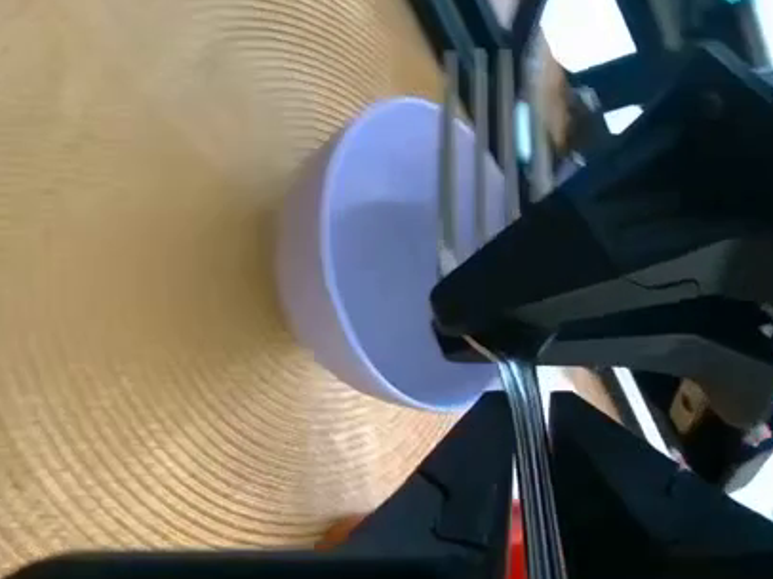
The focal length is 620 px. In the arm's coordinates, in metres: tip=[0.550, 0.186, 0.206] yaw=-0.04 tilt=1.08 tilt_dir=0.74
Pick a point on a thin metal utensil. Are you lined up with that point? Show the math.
Thin metal utensil: pixel (516, 378)
Going straight down, the gripper lands at: (74, 459)
Offset right in the image ≈ -0.001 m
Offset up in the image ≈ 0.007 m
Image right, in the arm's axes = (cos(yaw), sin(yaw)) = (cos(-0.04), sin(-0.04)) = (0.999, -0.040)
Image up, in the arm's axes = (-sin(yaw), cos(yaw)) = (0.040, 0.999)
Move = offset right · image right + offset up · image up = -0.001 · (0.999, -0.040) + 0.007 · (0.040, 0.999) = (-0.001, 0.007) m
Goal = tip + move = (0.550, 0.186) + (-0.001, 0.007) = (0.549, 0.193) m
Length of the move = √((-0.001)² + 0.007²) = 0.007 m
Lined up (within 0.02 m)? 0.007 < 0.02, so yes
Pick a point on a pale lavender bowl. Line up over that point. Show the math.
Pale lavender bowl: pixel (356, 252)
Going straight down, the gripper lands at: (74, 459)
Offset right in the image ≈ 0.117 m
Offset up in the image ≈ 0.119 m
Image right, in the arm's axes = (cos(yaw), sin(yaw)) = (cos(-0.04), sin(-0.04)) = (0.999, -0.040)
Image up, in the arm's axes = (-sin(yaw), cos(yaw)) = (0.040, 0.999)
Move = offset right · image right + offset up · image up = 0.117 · (0.999, -0.040) + 0.119 · (0.040, 0.999) = (0.122, 0.114) m
Goal = tip + move = (0.550, 0.186) + (0.122, 0.114) = (0.672, 0.300) m
Length of the move = √(0.122² + 0.114²) = 0.167 m
Lined up before moving (within 0.02 m)? 0.167 ≥ 0.02, so no
